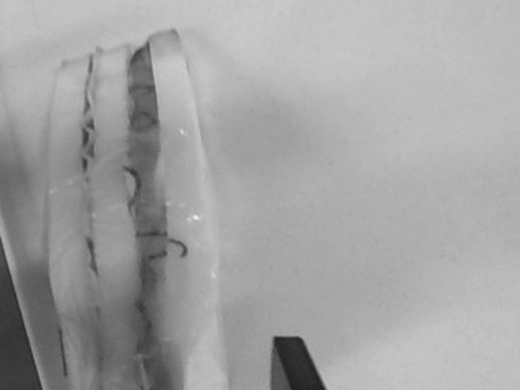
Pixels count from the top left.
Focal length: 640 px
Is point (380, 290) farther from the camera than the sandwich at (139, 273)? Yes.
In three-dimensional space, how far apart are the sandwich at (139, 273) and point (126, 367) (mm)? Roughly 27 mm in a straight line.
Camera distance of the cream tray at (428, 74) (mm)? It's roughly 238 mm from the lens.
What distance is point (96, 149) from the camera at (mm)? The camera is 191 mm from point (96, 149).
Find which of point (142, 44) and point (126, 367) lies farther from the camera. The farther one is point (142, 44).
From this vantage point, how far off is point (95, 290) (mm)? About 183 mm from the camera.
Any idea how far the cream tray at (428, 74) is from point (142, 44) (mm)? I get 104 mm.
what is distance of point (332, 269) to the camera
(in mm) Looks like 254 mm.
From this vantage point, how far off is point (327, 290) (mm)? It's roughly 255 mm from the lens.
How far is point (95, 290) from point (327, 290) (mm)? Somewhere around 103 mm.
